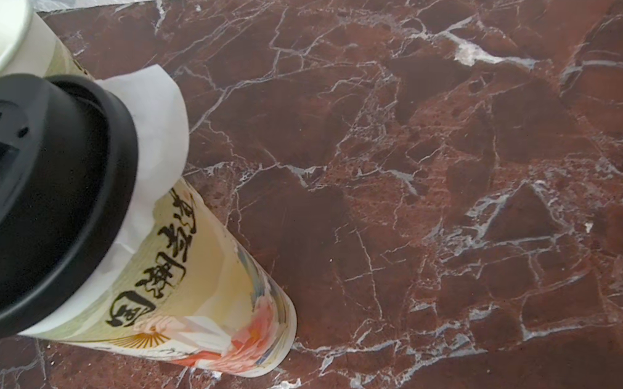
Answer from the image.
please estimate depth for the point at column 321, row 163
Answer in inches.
About 13.4 inches.
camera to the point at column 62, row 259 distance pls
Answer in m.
About 0.132 metres.
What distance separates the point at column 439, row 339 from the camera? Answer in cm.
About 23.9 centimetres.
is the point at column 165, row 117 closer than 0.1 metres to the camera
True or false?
False.
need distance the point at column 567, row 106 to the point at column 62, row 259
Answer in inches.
About 12.1 inches.
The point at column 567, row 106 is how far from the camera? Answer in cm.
About 28.3 centimetres.
